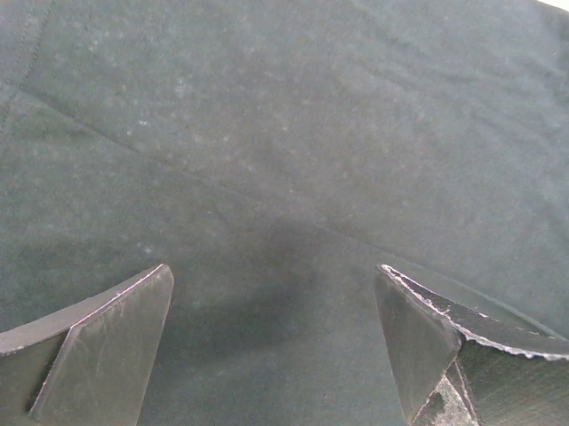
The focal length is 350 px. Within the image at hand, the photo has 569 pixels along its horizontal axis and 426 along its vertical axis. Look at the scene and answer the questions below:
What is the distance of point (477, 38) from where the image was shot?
0.266 meters

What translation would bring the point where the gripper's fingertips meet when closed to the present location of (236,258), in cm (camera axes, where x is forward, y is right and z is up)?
(3.8, -2.0, 0.1)

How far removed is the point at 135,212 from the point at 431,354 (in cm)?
14.5

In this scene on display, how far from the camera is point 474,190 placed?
0.246 m

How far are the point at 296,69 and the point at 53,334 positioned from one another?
186mm

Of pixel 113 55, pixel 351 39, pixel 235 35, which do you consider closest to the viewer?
pixel 113 55

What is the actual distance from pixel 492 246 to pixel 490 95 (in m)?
0.116

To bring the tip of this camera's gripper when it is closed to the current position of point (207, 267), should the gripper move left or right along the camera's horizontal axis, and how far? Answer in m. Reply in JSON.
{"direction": "left", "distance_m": 0.035}

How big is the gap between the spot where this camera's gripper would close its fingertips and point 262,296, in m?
0.045

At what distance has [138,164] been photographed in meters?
0.175

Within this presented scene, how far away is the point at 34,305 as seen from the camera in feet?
0.504

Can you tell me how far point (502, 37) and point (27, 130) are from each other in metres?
0.333

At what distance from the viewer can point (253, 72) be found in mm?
202

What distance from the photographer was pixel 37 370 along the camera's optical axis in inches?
2.69

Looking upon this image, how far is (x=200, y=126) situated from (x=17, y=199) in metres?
0.092

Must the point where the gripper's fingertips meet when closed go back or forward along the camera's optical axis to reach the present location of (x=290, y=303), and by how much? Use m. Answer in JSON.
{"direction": "forward", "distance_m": 0.044}

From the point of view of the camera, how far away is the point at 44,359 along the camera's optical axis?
7.0 centimetres

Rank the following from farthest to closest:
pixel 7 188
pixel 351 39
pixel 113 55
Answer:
pixel 351 39 → pixel 113 55 → pixel 7 188

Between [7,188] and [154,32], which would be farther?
[154,32]

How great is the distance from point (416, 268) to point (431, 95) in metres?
0.123

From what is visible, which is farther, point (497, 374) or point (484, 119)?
point (484, 119)

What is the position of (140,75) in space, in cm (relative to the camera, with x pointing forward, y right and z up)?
(18.0, -7.8, 7.4)

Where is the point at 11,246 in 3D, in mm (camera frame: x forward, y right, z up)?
(153, -125, -14)

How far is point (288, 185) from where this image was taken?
20.0 cm

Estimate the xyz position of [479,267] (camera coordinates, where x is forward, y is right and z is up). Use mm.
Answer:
(240, 132, -36)

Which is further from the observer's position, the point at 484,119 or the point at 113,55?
the point at 484,119

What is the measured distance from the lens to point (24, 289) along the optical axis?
15.3 cm
